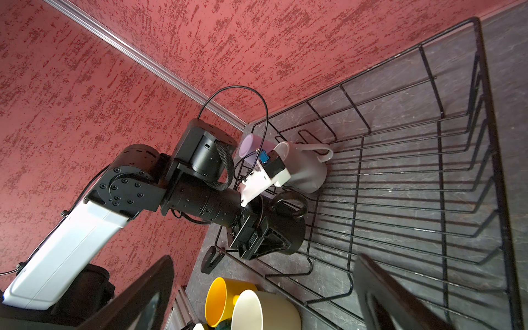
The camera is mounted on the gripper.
**Question:** In mm, what are the coordinates of the yellow mug in a camera-aligned frame (x right, y down, z forward) whose origin is the gripper's fingertip point?
**Answer:** (-62, 195, 297)

**Question:** How is the lilac tumbler positioned relative to the gripper's fingertips? Answer with x, y, z in mm, where the camera axes are x right, y down, z forward.
**Answer:** (-24, -86, 327)

